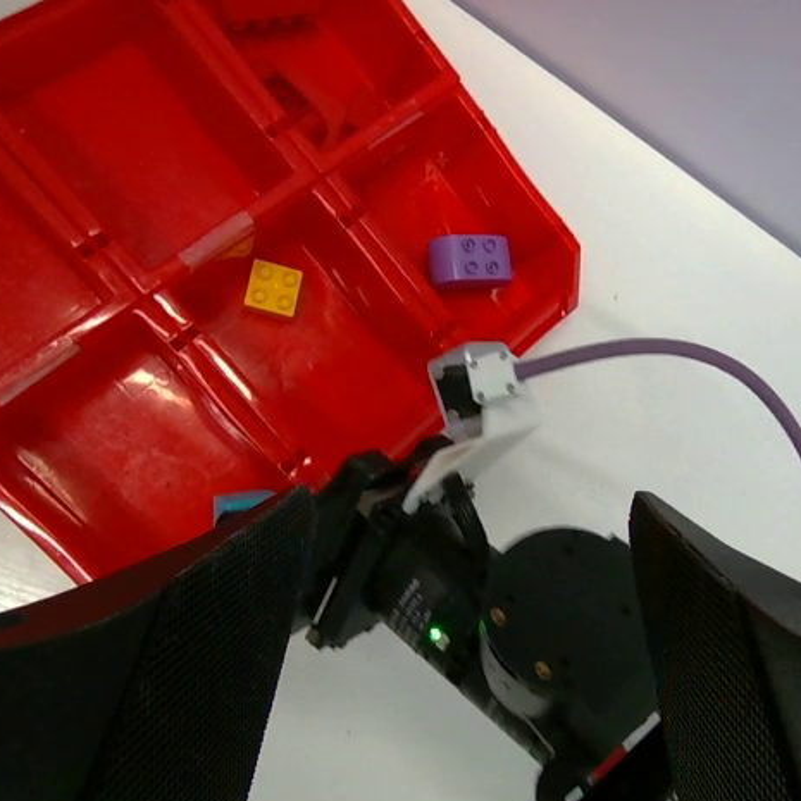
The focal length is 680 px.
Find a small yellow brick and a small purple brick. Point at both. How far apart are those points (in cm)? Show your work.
Small yellow brick: pixel (274, 286), depth: about 43.7 cm
Small purple brick: pixel (469, 259), depth: about 47.4 cm
Offset across the image: about 12.8 cm
Depth offset = 47.4 - 43.7 = 3.7 cm
Total distance = sqrt(offset across the image^2 + depth offset^2) = sqrt(12.8^2 + 3.7^2) = 13.3 cm
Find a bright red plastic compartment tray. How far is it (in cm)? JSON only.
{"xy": [102, 431], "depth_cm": 41.0}
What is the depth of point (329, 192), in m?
0.399
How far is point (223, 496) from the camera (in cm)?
43.2
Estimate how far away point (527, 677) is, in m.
0.205
